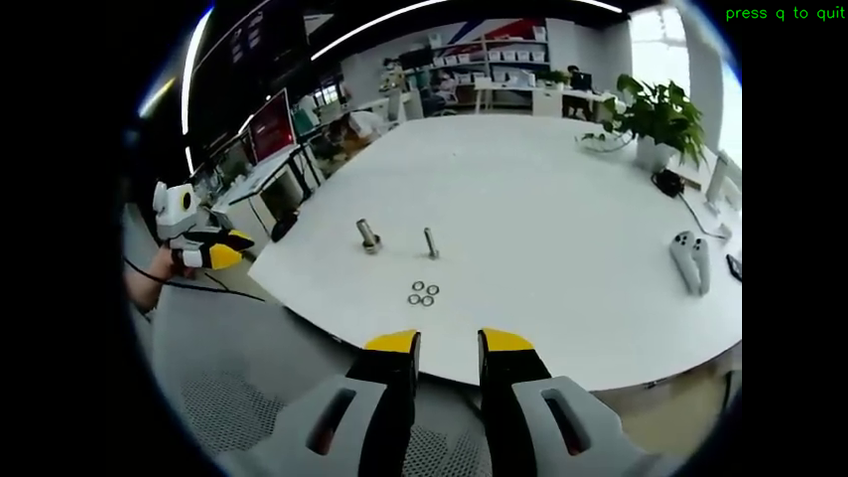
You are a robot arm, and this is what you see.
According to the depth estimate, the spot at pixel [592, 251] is 28.8 centimetres from the camera.
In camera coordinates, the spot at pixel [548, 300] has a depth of 25.2 centimetres.
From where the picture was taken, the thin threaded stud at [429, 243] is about 32.6 centimetres away.
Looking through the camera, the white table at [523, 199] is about 41.6 centimetres away.
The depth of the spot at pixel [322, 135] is 214.8 centimetres.
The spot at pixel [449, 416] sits 16.8 centimetres from the camera.
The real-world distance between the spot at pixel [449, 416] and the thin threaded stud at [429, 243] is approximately 24.5 centimetres.
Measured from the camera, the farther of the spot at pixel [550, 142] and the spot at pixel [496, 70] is the spot at pixel [496, 70].
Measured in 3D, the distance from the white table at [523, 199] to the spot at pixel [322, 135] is 270.6 centimetres.
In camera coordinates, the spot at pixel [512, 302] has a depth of 26.4 centimetres.
